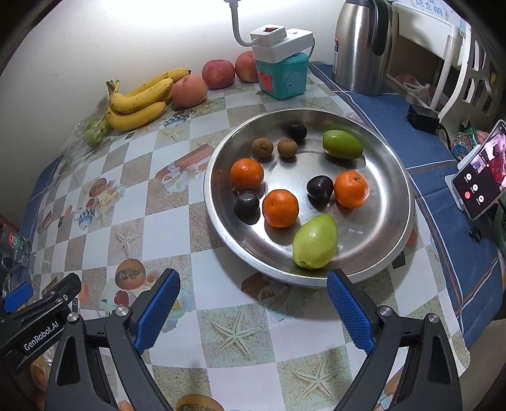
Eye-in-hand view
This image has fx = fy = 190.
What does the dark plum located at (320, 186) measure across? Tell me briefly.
Close to 2.8 centimetres.
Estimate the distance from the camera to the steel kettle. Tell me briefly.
The depth is 26.4 centimetres.
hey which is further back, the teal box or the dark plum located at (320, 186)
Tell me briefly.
The teal box is further away.
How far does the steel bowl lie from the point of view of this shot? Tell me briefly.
Its depth is about 17.5 centimetres.
